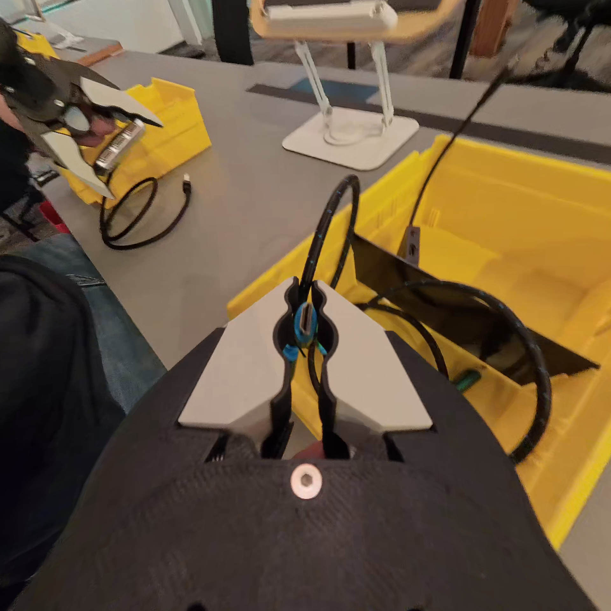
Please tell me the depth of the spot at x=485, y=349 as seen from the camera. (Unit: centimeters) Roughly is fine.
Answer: Roughly 22 centimeters from the viewpoint.
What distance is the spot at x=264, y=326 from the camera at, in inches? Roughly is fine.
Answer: Maybe 4 inches.
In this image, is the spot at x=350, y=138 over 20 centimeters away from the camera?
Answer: yes
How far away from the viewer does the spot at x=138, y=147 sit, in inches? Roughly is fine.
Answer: Maybe 19 inches.
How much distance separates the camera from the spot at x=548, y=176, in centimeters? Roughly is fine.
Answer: I'd say 22 centimeters.
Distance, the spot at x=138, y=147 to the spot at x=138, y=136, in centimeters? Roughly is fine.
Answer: They're about 15 centimeters apart.
